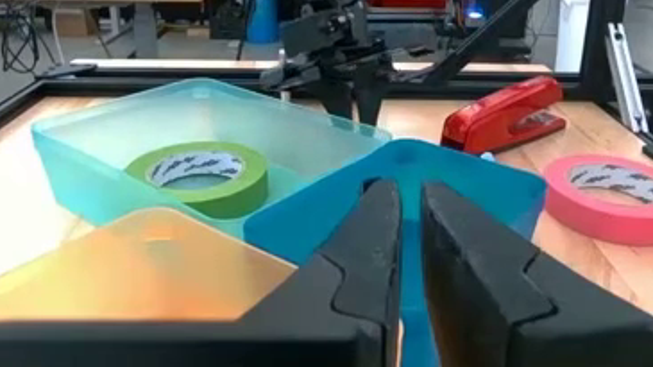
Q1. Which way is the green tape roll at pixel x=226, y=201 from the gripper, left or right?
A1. Left

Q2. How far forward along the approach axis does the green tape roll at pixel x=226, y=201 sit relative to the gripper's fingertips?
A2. 302 mm

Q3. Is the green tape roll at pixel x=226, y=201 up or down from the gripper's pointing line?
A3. Down

